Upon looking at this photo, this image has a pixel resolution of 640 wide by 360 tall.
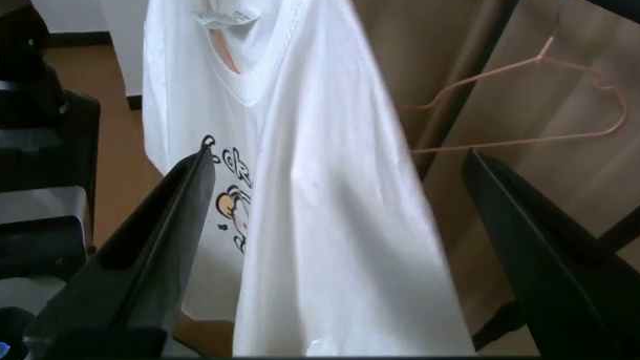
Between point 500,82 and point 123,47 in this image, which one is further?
point 123,47

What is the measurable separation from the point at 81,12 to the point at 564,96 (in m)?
2.498

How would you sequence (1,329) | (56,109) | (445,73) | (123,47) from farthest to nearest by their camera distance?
1. (123,47)
2. (445,73)
3. (56,109)
4. (1,329)

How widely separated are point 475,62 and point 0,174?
2.609ft

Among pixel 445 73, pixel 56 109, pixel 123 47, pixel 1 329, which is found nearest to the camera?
pixel 1 329

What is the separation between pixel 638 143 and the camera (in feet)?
1.564

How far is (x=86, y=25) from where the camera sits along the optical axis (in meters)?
2.041

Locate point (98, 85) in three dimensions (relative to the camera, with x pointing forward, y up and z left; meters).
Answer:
(1.929, 0.555, 1.304)

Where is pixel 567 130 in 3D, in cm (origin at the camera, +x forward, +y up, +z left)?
(55.5, 8.1, -40.6)

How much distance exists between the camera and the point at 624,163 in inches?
19.64

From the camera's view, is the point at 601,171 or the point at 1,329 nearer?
the point at 1,329

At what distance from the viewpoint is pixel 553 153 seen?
23.14 inches

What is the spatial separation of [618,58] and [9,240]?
0.803 metres

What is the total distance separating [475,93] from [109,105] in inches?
74.49

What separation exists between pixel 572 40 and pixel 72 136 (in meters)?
0.751

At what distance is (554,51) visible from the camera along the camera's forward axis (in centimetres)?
53.0

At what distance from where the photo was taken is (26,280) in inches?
13.82

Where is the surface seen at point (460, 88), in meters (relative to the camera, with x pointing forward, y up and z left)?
(0.725, 0.196, -0.300)

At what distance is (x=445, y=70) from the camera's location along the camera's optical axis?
728mm

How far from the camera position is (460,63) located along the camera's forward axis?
27.30 inches

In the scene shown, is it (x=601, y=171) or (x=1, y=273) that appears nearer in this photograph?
(x=1, y=273)

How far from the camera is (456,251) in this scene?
3.009ft

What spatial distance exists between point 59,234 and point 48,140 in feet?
0.515
